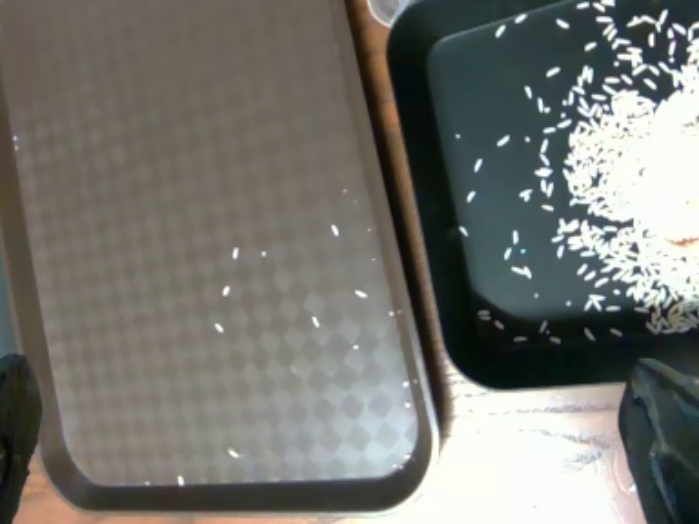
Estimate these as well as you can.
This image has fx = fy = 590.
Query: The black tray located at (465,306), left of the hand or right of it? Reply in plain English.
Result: The side of the gripper that the black tray located at (465,306) is on is the right.
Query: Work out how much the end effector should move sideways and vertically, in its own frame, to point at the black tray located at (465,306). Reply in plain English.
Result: The in-plane displacement from the gripper axis to the black tray located at (465,306) amounts to 74 millimeters right and 112 millimeters down.
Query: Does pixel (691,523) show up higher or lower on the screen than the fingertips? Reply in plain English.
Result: In the frame, pixel (691,523) appears lower than the fingertips.
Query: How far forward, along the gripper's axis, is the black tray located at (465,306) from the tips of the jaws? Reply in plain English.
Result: The approach-axis offset between the TCP and the black tray located at (465,306) is 188 millimeters.
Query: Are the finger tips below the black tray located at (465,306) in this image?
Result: Yes.
